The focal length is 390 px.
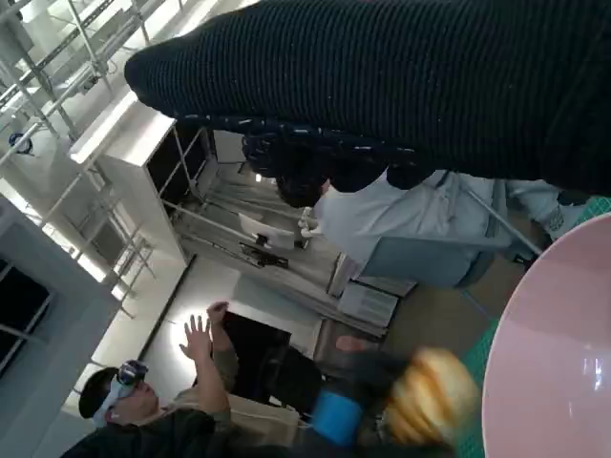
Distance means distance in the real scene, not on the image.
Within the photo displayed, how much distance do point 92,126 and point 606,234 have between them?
2797 mm

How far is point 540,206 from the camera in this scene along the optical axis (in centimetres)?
143.1

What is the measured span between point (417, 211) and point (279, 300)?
10.640ft

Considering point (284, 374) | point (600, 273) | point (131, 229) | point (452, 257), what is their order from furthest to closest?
1. point (131, 229)
2. point (284, 374)
3. point (452, 257)
4. point (600, 273)

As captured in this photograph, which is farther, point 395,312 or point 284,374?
point 395,312

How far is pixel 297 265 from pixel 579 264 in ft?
13.515

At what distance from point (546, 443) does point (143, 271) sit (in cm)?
452.7

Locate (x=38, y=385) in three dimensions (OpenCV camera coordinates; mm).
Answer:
(-1925, 1148, 2771)

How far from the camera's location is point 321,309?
418.7 cm

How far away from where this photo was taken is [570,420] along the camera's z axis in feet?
0.923

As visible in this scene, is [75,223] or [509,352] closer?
[509,352]

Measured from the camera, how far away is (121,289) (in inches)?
159.64

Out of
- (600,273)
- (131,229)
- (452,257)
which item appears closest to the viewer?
(600,273)

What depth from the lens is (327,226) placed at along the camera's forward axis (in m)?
1.438

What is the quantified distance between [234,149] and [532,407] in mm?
4757

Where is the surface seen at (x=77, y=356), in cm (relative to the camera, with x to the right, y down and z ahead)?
(-182.5, 103.8, 307.6)

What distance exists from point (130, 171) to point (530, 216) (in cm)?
266.8

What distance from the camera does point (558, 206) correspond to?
1423 mm

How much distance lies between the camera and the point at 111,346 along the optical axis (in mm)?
3976

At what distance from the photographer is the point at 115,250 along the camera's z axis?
3669mm

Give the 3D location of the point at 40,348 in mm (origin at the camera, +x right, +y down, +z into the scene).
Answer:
(-1990, 915, 2883)

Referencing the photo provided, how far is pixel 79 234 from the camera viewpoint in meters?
3.003

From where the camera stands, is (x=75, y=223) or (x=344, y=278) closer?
(x=75, y=223)
